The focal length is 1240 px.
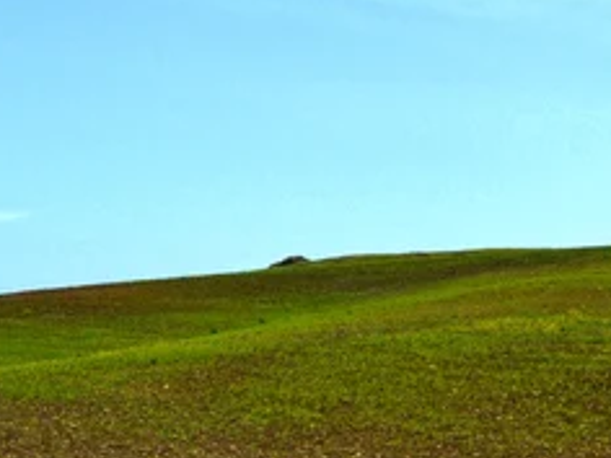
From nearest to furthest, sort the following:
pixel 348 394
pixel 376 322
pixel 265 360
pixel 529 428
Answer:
1. pixel 529 428
2. pixel 348 394
3. pixel 265 360
4. pixel 376 322

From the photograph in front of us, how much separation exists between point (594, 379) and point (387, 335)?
11056mm

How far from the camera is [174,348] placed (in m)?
43.4

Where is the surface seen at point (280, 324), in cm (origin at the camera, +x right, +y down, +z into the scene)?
(-98, 397, 5188)

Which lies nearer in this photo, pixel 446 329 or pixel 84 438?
pixel 84 438

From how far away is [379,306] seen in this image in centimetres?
5802

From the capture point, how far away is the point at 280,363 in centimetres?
3681

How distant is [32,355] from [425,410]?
1003 inches

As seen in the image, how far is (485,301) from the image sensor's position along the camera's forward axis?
2039 inches

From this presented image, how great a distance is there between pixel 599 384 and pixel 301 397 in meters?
7.44

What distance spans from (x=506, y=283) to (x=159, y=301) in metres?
20.3

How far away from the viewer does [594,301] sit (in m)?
49.4

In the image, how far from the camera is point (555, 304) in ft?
160

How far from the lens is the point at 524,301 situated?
50341 millimetres

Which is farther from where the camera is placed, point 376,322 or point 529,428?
point 376,322

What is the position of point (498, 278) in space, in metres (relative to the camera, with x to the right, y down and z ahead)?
(10.69, 2.74, 68.40)

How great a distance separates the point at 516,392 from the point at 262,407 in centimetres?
613

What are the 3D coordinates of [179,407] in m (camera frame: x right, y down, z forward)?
(-2.97, 4.29, 30.39)

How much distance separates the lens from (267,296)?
240 ft

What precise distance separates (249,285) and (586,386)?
4913cm

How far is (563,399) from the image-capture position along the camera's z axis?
28.9m

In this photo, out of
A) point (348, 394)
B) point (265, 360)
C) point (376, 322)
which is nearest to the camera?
point (348, 394)
